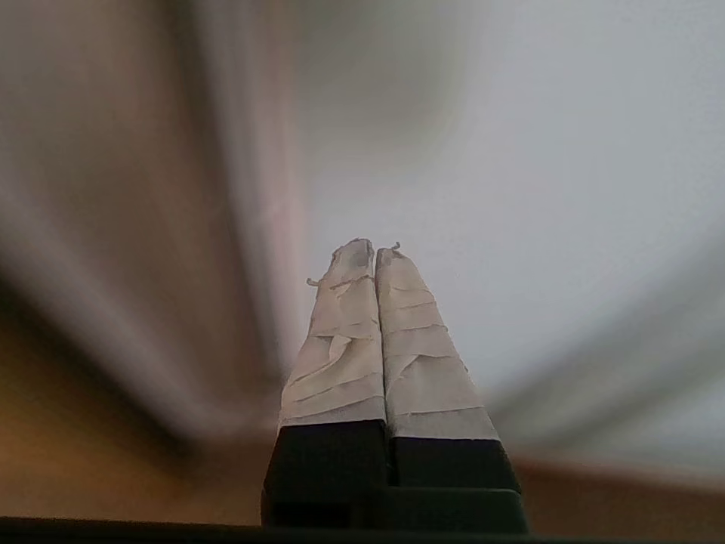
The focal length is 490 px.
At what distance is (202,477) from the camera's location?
0.82 m

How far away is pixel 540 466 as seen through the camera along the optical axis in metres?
0.89

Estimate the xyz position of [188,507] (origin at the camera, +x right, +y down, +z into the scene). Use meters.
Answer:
(-0.292, 0.395, 0.791)

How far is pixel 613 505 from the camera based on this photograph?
0.88m

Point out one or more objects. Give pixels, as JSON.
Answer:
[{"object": "door", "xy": [556, 188]}]

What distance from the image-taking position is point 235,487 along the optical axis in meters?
0.83

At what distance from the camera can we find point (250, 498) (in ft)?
2.70

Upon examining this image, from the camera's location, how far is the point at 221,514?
80.3 cm

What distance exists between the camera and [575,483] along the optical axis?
2.927 ft

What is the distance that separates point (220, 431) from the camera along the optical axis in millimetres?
824
